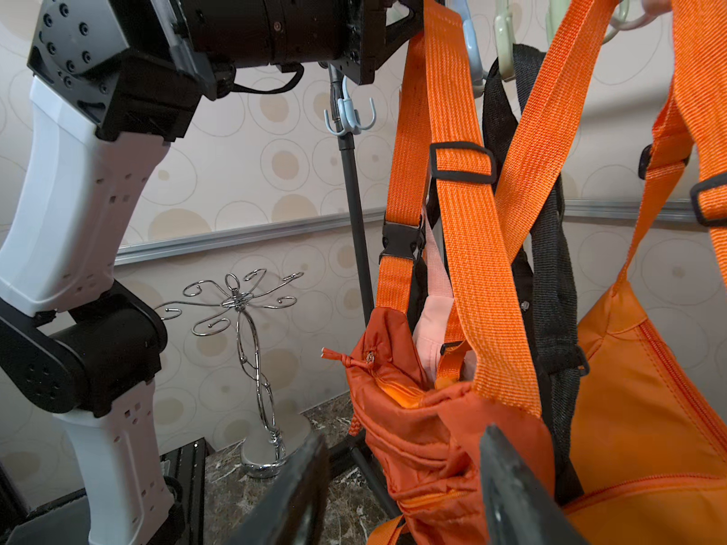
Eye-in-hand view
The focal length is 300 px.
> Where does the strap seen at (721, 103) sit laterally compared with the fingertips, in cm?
It comes to 13.9 cm right.
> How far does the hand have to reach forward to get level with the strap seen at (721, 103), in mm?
Around 90 mm to go.
